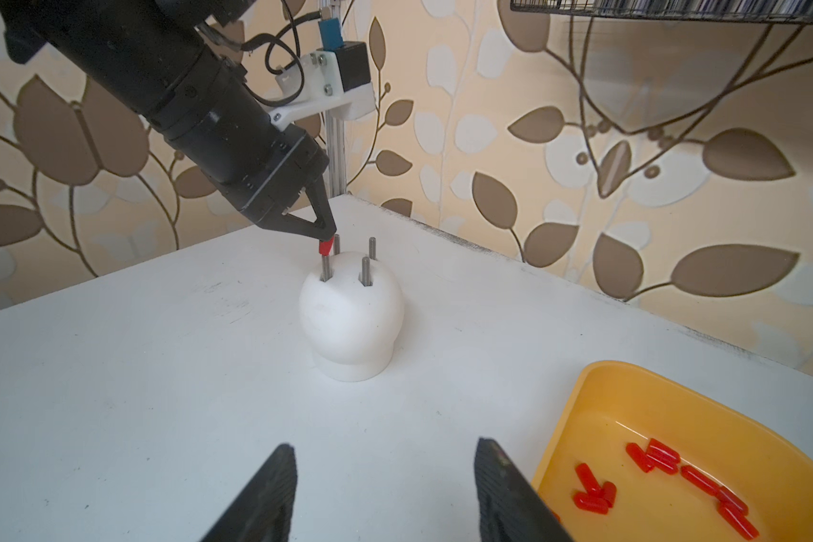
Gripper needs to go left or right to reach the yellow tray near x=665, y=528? Right
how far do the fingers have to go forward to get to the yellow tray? 82 millimetres
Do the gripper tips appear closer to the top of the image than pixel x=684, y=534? Yes
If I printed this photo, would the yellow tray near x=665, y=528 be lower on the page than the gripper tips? Yes
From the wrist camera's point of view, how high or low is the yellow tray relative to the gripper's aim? Down 187 millimetres
